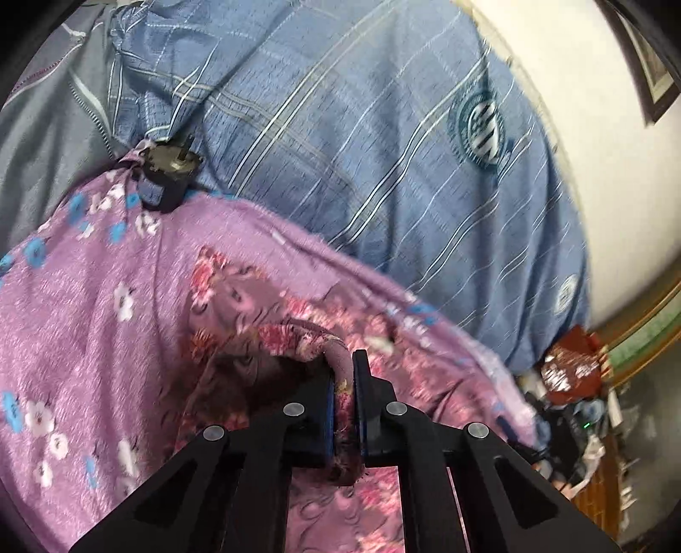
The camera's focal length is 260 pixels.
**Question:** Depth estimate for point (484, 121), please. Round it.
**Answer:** 29 centimeters.

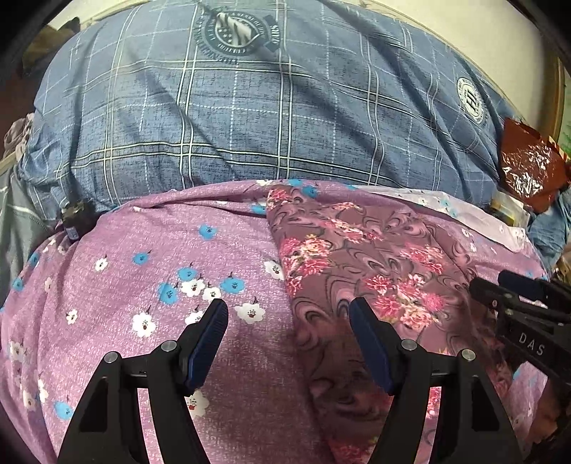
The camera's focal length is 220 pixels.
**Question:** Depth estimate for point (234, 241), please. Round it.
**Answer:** 25 centimeters.

